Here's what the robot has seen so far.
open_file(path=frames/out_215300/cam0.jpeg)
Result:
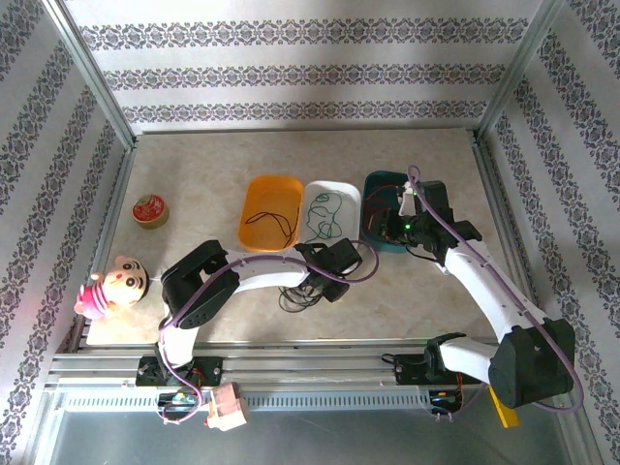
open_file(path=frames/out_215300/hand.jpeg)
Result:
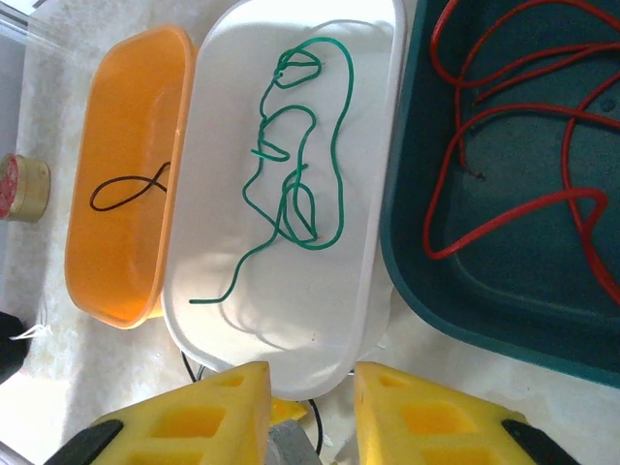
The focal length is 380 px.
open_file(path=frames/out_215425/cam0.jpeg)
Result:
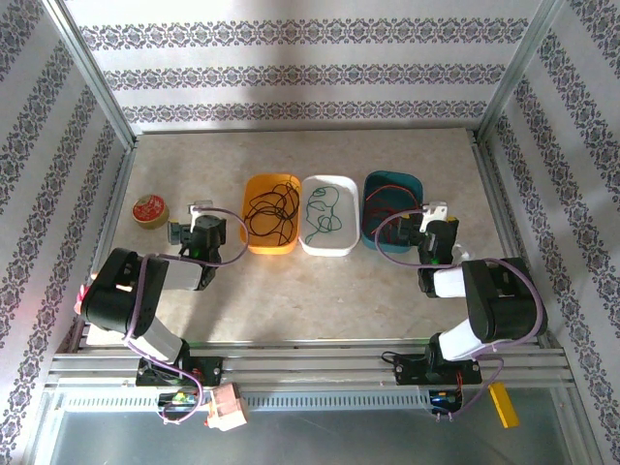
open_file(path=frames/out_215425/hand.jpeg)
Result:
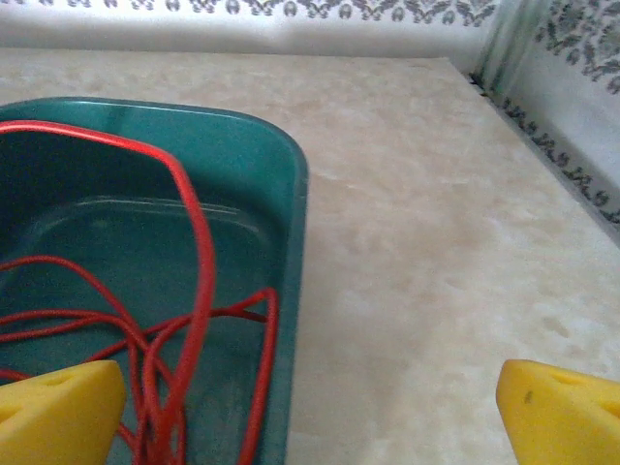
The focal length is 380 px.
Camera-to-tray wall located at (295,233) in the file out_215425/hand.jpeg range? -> Its depth is about 14.0 centimetres.
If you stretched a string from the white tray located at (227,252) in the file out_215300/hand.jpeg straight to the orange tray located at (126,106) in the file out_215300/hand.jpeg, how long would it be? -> ~21.0 centimetres
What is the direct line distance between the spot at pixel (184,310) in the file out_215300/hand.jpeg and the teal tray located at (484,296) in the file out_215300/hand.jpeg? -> Around 19.9 centimetres.
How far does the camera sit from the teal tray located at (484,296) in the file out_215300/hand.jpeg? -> 20.8 centimetres.
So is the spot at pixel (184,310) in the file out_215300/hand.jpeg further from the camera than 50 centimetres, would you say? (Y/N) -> N
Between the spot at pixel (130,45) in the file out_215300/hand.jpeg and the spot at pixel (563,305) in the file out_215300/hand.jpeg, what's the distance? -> My estimate is 38.8 centimetres.
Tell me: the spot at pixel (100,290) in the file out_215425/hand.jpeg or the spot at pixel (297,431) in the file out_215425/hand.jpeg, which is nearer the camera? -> The spot at pixel (297,431) in the file out_215425/hand.jpeg, it seems.
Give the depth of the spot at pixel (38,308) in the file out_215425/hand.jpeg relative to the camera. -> Roughly 17.9 centimetres.
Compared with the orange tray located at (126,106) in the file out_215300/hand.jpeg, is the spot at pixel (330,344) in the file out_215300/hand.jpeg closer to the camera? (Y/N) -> Y
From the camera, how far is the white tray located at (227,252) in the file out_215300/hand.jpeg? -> Estimated at 31.5 centimetres.
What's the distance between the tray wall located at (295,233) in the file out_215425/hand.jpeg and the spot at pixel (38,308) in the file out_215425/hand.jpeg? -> Best guess: 13.4 centimetres.
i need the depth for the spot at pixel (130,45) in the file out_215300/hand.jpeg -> Estimated at 34.2 centimetres.
